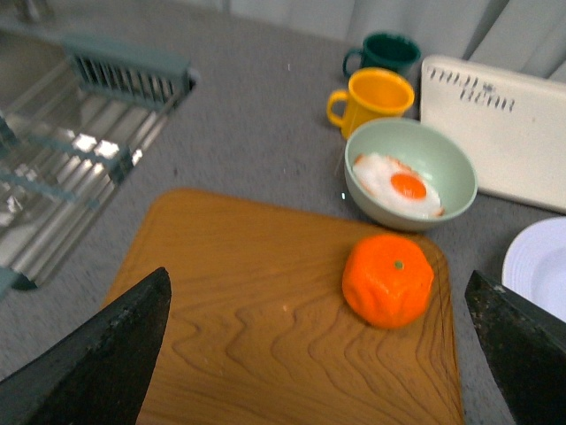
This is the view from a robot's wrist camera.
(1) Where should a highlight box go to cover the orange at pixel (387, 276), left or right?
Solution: right
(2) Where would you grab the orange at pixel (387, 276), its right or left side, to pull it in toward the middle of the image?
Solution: left
